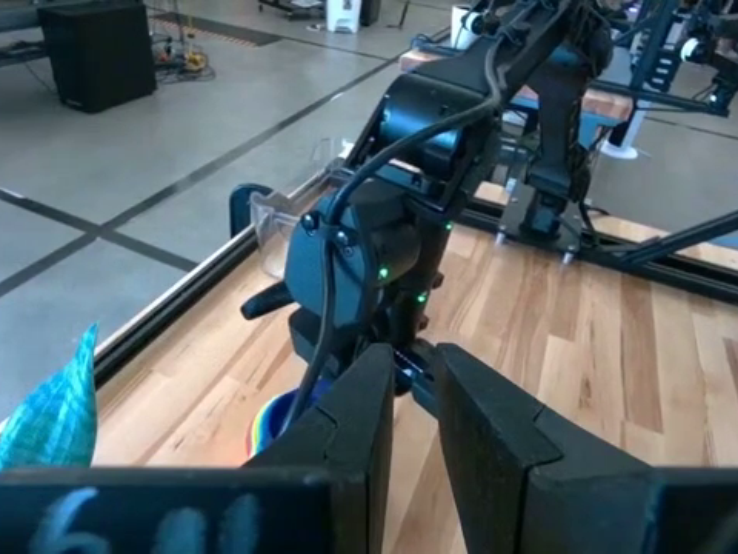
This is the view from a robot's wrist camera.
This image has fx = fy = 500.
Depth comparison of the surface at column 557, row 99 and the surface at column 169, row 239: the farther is the surface at column 169, row 239.
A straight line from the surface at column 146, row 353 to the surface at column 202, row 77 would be 399 centimetres long.
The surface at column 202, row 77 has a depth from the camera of 399 centimetres.
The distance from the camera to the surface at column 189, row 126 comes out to 320 centimetres.
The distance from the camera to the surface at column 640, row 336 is 64 centimetres.
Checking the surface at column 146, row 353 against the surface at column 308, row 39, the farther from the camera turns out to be the surface at column 308, row 39.
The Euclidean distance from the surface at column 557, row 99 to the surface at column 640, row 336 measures 33 centimetres.
